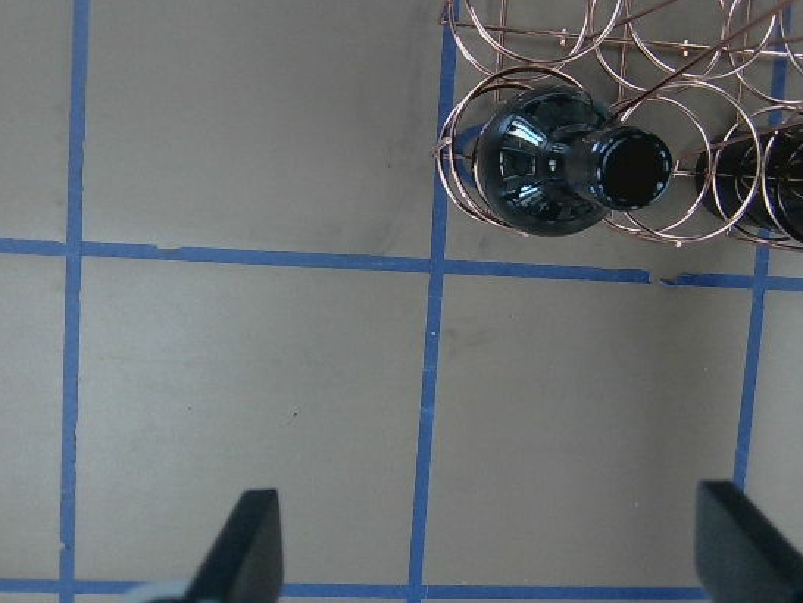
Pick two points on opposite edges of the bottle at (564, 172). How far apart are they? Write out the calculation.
True size ~ 6.7 cm
Endpoints: (527, 232), (605, 108)
Size in pixels = sqrt((605 - 527)**2 + (232 - 108)**2) = 146 px
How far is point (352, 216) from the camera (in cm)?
46.9
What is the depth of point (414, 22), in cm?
46.1
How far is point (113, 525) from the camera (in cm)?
47.4
